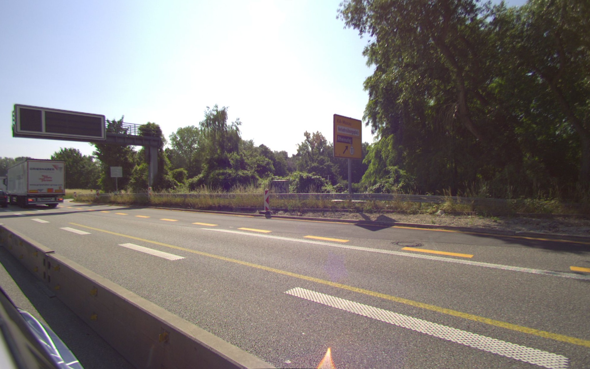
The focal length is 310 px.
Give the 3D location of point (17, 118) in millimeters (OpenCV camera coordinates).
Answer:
(-18776, -4358, 21081)

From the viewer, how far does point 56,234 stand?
1046 centimetres

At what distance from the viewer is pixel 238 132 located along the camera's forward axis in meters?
33.9

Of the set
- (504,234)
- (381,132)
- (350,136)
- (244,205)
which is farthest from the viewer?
(381,132)

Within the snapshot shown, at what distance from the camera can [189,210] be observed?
65.1ft

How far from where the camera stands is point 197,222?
13431 millimetres

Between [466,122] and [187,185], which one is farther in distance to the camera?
[187,185]

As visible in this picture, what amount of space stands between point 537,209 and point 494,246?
5562 mm

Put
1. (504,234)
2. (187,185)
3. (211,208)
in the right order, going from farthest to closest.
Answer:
(187,185)
(211,208)
(504,234)

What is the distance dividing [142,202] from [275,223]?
56.6 ft

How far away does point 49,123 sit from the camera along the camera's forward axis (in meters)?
22.4

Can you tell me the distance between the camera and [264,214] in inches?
611

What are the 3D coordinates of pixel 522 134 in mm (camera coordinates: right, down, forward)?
(12202, -2507, 16103)

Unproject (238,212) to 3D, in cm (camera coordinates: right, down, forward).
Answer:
(-289, 156, 1714)

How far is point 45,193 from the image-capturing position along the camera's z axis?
2453 centimetres

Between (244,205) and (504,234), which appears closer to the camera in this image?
(504,234)

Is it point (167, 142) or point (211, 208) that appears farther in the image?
point (167, 142)

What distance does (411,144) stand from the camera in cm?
2067

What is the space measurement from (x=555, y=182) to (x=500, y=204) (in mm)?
4353

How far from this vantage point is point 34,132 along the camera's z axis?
71.8 feet

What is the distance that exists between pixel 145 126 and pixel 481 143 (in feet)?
88.5

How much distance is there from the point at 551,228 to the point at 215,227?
1128 cm

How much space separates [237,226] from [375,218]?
5.67 meters
